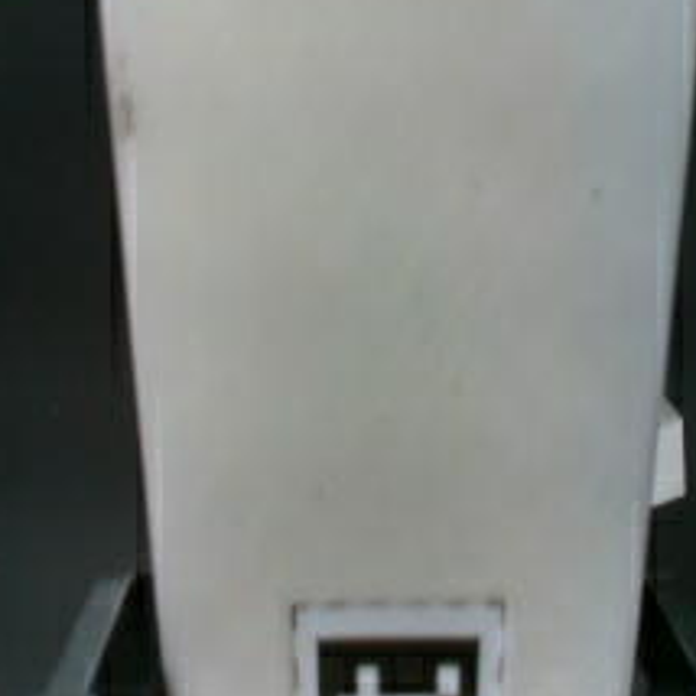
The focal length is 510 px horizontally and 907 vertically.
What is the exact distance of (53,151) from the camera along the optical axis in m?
0.221

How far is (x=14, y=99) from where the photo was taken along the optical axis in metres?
0.217

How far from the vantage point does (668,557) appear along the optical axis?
0.251 meters

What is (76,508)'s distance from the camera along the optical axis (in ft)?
0.839

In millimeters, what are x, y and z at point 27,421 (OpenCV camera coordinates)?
(-153, 20, 247)

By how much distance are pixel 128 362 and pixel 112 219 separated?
0.038 meters

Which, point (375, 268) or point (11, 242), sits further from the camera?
point (11, 242)

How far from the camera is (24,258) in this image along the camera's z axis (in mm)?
231

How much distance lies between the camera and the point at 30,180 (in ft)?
0.735

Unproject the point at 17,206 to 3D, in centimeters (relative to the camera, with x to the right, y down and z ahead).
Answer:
(-14.5, -3.5, 22.7)

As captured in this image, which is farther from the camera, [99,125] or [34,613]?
[34,613]

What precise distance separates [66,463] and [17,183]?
0.252 ft

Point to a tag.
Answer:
(404, 658)

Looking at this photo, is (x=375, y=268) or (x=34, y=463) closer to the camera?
(x=375, y=268)

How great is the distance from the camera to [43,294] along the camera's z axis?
234 millimetres

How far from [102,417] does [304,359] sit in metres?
0.216

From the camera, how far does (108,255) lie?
23.0 centimetres

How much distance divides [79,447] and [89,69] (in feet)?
0.331
